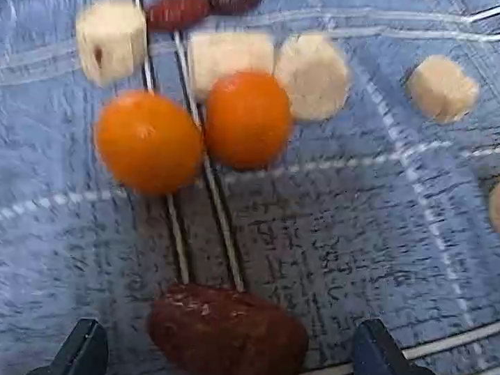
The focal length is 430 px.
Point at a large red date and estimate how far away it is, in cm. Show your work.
Position in the image: (229, 346)
Endpoints: (149, 311), (303, 367)
Apparent size = √((303 - 149)² + (367 - 311)²) = 164 px
Actual size ≈ 4.4 cm
Depth = focal length × actual size / apparent size = 430 × 4.4 / 164 = 11.5 cm
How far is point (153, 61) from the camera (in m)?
0.175
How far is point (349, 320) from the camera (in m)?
0.127
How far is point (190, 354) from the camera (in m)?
0.108
